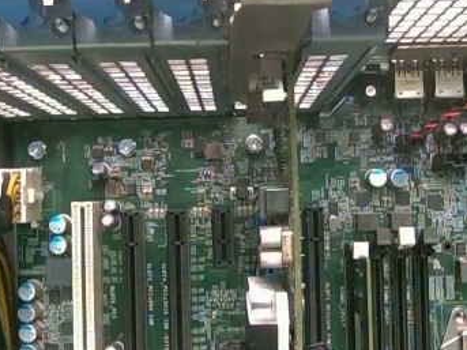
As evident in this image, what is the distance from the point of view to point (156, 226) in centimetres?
24.8

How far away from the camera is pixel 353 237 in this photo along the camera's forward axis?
247 millimetres

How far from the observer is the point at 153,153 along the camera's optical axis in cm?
25.1

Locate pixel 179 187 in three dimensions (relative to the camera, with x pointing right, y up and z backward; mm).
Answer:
(-25, -6, -250)

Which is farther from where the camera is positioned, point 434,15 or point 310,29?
point 434,15

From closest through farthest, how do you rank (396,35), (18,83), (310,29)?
(310,29) → (18,83) → (396,35)

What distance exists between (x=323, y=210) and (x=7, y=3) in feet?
0.53

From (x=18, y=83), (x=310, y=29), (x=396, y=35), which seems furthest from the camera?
(x=396, y=35)

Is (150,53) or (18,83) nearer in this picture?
(150,53)

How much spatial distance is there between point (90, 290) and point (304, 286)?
0.314 feet

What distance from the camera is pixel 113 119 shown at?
25.2 cm

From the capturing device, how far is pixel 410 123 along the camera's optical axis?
24.8cm

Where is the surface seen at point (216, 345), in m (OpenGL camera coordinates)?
(-0.008, -0.078, -0.245)

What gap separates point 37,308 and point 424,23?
0.20 meters

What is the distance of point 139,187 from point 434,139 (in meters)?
0.14

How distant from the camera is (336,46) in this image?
0.489 ft

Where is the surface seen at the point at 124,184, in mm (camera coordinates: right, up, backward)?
(-50, -5, -250)

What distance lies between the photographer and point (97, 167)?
24.9cm

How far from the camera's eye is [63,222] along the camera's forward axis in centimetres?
24.3

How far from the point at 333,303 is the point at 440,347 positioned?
0.05 metres

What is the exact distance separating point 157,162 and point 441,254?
0.456ft

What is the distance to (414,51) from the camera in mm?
220

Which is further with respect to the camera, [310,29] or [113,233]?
[113,233]
